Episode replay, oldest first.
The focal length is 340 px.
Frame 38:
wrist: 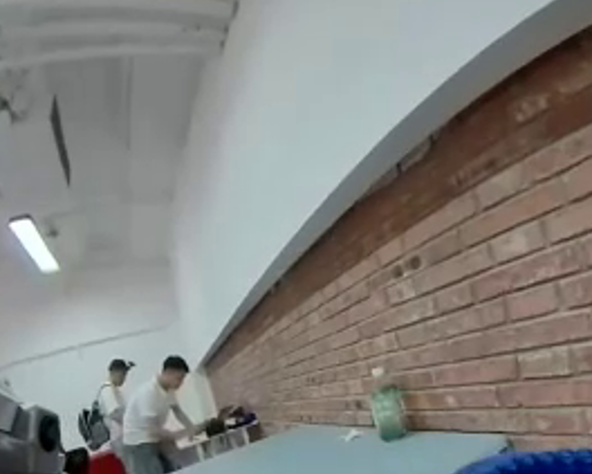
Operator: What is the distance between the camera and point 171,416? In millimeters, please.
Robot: 2844 millimeters
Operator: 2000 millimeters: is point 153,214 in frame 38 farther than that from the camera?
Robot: Yes
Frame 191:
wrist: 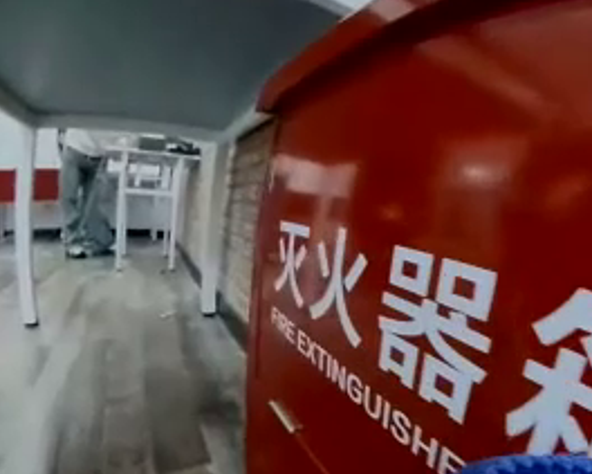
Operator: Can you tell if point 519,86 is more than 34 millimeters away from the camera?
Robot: Yes
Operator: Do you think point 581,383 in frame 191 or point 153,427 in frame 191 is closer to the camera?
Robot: Point 581,383 in frame 191
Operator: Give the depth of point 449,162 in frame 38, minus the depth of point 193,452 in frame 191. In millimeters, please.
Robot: 148 millimeters
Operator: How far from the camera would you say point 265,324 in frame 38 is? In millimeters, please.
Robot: 1883 millimeters
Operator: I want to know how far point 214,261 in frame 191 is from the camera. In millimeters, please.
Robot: 1530 millimeters
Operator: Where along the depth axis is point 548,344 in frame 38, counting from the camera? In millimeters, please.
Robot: 476 millimeters
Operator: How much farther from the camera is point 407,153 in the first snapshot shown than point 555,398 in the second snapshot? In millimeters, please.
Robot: 736 millimeters
